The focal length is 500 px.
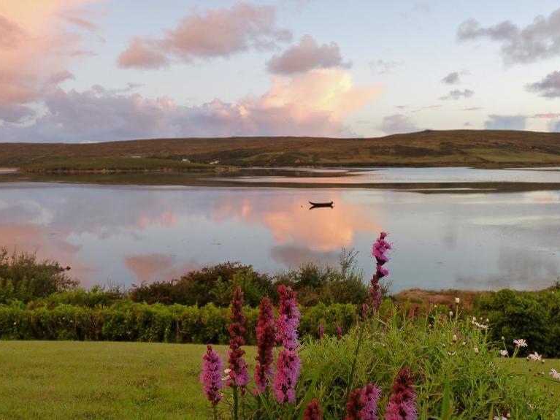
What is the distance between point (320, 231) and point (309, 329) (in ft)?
67.5

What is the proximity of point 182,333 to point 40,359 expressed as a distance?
2.96 metres

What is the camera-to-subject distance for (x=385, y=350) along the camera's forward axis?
441 centimetres

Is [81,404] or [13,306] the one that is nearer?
[81,404]

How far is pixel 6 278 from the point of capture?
14.7 metres

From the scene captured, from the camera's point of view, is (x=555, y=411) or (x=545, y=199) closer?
(x=555, y=411)

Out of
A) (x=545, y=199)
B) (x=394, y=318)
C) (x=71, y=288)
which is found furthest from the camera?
(x=545, y=199)

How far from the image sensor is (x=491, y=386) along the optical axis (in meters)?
4.21

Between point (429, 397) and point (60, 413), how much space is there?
3908 millimetres

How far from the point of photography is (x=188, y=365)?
7.27 meters

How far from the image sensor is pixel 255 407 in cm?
387

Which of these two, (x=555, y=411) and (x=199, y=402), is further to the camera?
(x=199, y=402)

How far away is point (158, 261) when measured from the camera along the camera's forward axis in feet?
73.7

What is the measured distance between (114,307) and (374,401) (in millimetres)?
9124

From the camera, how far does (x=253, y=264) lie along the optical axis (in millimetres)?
21381

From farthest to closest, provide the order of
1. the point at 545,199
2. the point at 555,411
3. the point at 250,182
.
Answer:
the point at 250,182, the point at 545,199, the point at 555,411

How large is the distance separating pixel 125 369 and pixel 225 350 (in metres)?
1.61

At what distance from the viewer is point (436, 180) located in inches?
2974

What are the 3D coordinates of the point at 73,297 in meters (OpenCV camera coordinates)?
(-4.80, 2.04, 11.96)

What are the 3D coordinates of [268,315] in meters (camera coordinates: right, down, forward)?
(-0.07, 0.62, 2.94)

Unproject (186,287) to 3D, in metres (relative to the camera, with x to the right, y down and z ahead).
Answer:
(-2.45, 2.04, 13.33)

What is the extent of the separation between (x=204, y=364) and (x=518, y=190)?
5934cm

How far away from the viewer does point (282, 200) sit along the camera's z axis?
4717 centimetres
